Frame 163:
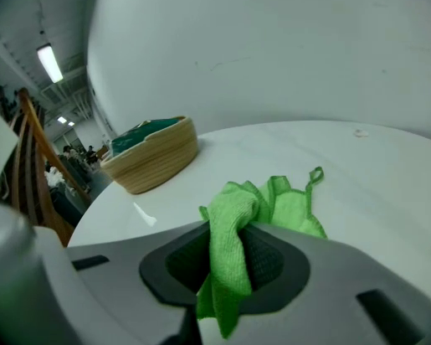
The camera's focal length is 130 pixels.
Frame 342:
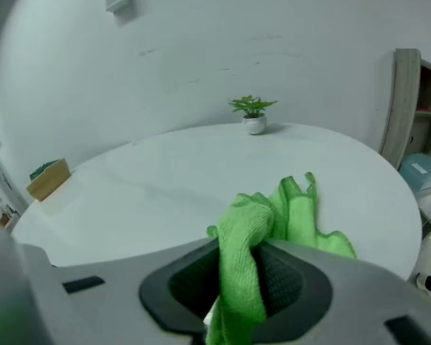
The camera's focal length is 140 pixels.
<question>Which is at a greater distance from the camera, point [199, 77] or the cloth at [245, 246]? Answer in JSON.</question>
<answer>{"answer": "point [199, 77]"}</answer>
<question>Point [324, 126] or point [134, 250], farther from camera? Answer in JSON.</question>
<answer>{"answer": "point [324, 126]"}</answer>
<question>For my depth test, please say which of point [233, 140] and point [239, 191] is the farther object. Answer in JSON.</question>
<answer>{"answer": "point [233, 140]"}</answer>
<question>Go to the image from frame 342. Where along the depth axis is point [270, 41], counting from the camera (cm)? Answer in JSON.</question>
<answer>{"answer_cm": 34.0}</answer>
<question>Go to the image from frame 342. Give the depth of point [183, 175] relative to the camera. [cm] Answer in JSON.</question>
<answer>{"answer_cm": 25.7}</answer>
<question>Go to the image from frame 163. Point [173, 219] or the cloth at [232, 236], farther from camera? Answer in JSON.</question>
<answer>{"answer": "point [173, 219]"}</answer>
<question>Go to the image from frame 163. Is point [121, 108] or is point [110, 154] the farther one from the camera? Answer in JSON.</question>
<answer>{"answer": "point [121, 108]"}</answer>
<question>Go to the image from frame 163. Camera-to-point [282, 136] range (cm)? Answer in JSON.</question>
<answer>{"answer_cm": 22.9}</answer>
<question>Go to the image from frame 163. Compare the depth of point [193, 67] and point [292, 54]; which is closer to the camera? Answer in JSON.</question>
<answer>{"answer": "point [292, 54]"}</answer>
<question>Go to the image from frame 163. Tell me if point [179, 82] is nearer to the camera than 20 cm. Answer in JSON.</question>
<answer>{"answer": false}</answer>
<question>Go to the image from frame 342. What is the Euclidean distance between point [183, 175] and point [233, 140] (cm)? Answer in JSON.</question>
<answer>{"answer_cm": 14.8}</answer>
